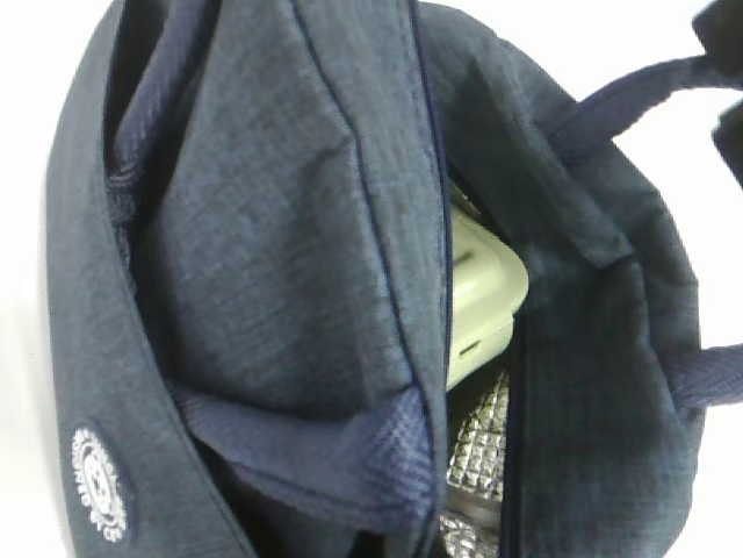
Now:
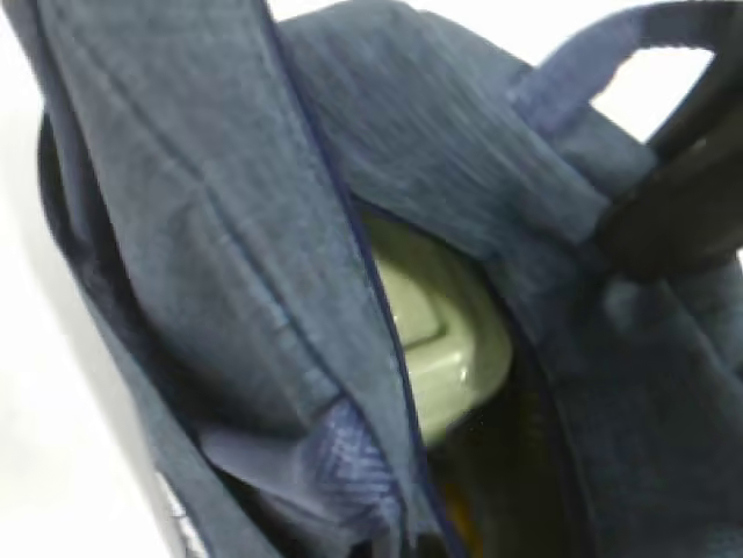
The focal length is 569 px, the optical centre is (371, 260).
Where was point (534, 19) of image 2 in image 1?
out of view
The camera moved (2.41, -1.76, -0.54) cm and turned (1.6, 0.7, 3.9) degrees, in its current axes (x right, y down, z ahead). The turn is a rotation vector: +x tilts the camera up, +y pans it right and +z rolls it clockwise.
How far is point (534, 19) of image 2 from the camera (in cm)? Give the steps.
Same point in image 1: out of view, so can't triangulate
Depth ≈ 50.2 cm
